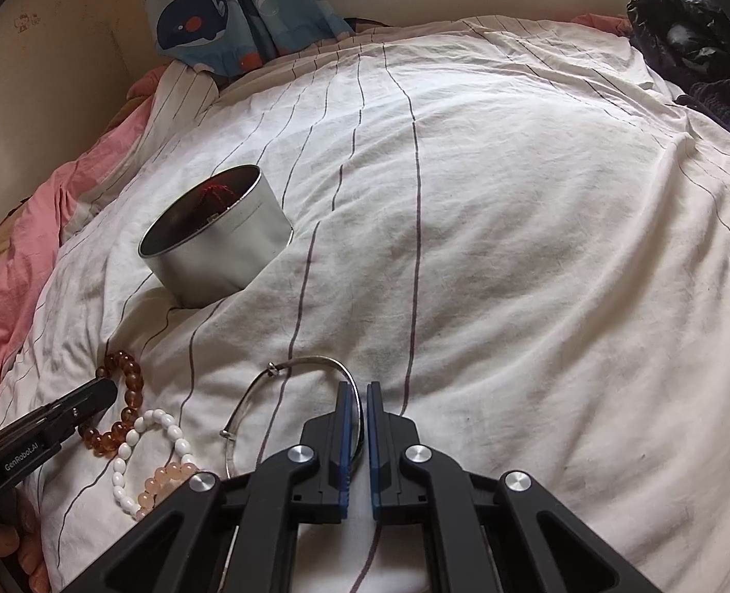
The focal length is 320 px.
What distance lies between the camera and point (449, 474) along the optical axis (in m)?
0.067

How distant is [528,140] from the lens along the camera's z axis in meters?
0.176

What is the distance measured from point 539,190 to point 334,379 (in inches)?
5.47

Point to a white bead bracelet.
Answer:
(121, 465)

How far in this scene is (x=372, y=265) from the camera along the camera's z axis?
142 mm

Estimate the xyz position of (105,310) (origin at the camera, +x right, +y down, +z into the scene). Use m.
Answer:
(-0.192, 0.007, 0.176)

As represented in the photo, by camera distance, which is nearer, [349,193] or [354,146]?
[349,193]

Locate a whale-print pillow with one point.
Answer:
[235, 17]

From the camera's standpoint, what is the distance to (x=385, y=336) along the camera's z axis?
12.7 cm

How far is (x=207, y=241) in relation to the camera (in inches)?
5.96

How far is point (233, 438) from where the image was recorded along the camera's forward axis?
11.6 cm

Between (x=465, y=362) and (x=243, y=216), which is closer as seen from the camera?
(x=465, y=362)

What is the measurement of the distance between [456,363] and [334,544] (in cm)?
7.7

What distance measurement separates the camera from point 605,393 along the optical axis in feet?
0.266

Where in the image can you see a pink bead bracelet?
(168, 477)

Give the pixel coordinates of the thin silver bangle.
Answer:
(302, 365)

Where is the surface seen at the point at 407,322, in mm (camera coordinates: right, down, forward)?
(17, 10, 127)

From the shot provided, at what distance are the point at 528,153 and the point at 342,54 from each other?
0.635 metres

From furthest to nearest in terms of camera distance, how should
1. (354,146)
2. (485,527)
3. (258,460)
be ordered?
1. (354,146)
2. (258,460)
3. (485,527)

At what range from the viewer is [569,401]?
3.31 inches

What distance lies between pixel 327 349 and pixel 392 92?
0.387 m
